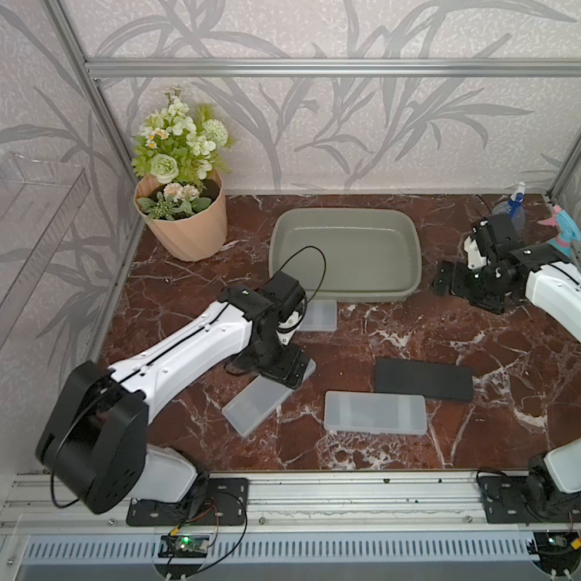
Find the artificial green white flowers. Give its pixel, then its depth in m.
(177, 150), 0.919 m
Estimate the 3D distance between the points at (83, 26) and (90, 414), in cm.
79.7
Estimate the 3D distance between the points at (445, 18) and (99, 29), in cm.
72.6
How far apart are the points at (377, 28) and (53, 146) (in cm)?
72.0
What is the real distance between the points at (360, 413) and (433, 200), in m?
0.629
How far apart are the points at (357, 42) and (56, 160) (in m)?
0.687
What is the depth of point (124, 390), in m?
0.442
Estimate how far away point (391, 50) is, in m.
0.963
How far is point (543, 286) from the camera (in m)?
0.584
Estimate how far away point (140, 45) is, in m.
0.941
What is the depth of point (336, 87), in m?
1.029
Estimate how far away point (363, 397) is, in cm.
85.7
